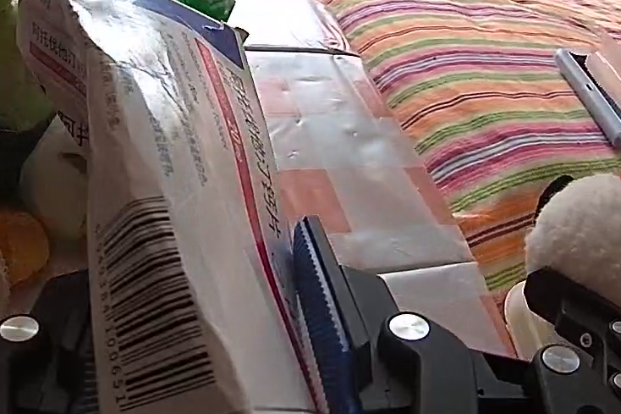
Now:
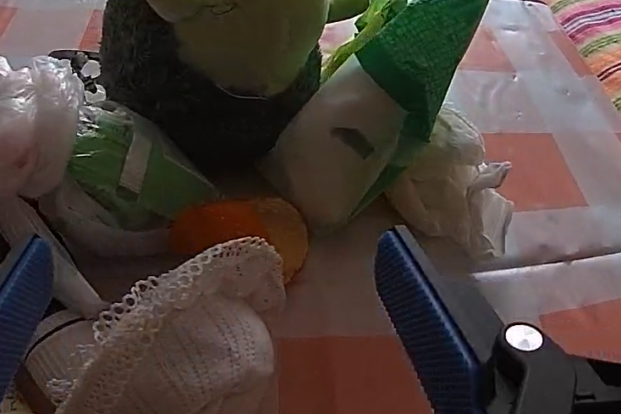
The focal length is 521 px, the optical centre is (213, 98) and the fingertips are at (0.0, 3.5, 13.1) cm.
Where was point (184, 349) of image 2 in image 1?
out of view
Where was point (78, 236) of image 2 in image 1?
out of view
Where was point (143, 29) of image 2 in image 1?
out of view
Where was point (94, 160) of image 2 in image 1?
out of view
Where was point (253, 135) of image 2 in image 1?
[7, 162]
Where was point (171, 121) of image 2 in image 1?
out of view
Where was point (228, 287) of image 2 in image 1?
out of view
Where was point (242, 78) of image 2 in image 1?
out of view
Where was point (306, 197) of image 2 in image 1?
[47, 213]
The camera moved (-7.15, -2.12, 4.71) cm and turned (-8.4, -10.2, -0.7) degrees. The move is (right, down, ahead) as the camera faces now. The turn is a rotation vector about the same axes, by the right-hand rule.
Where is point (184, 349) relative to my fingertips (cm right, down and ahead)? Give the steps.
Same point in image 1: out of view, so can't triangulate
Estimated depth ≈ 12.1 cm
Right of the camera ≈ -0.7 cm
Down from the camera ≈ 6.3 cm
From the fingertips = (right, down, depth) - fingertips = (-0.7, 6.3, 12.1) - (0.0, 3.5, 13.1) = (-0.7, 2.8, -1.0) cm
Between the fingers? no
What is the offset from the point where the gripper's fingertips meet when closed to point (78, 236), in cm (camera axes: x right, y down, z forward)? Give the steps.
Same point in image 1: out of view, so can't triangulate
Estimated depth ≈ 16.4 cm
Right of the camera ≈ -4.5 cm
Down from the camera ≈ 4.6 cm
From the fingertips = (right, down, depth) - fingertips = (-4.5, 4.6, 16.4) - (0.0, 3.5, 13.1) = (-4.5, 1.1, 3.3) cm
Between the fingers? no
